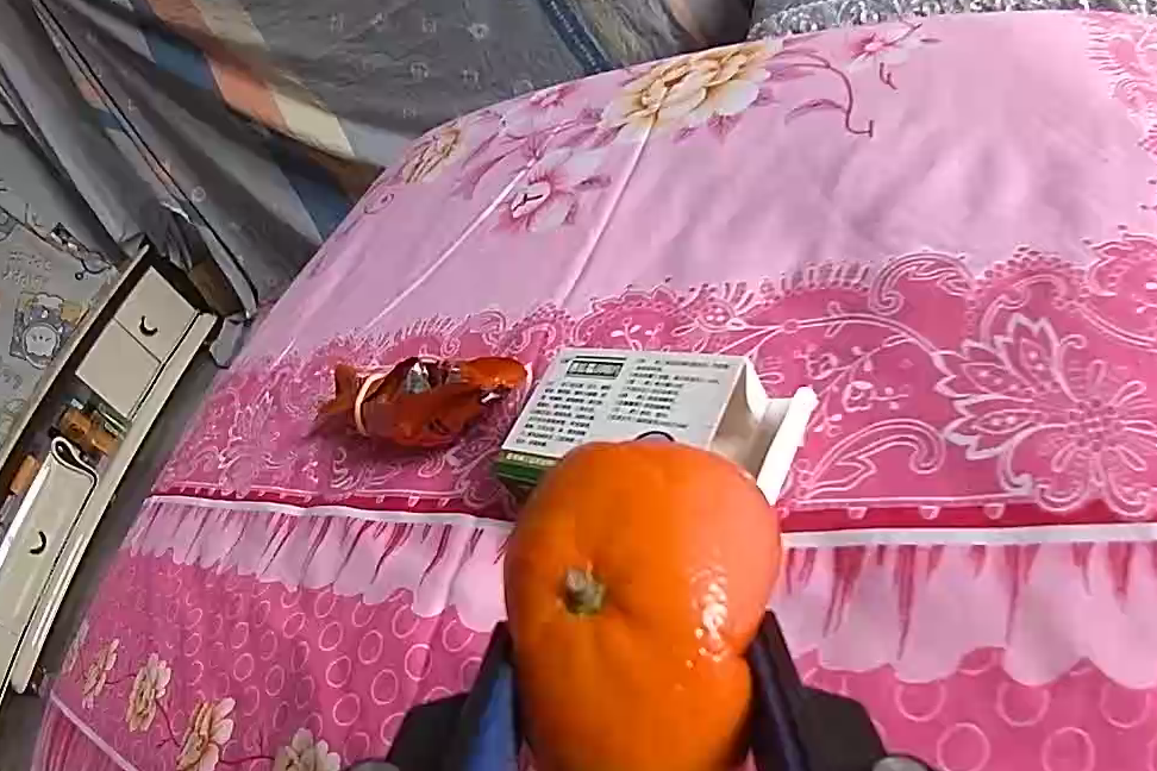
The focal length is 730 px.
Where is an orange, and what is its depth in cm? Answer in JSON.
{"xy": [642, 556], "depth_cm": 10.3}
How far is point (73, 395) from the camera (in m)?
1.901
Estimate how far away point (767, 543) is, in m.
0.116
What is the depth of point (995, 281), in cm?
25.7
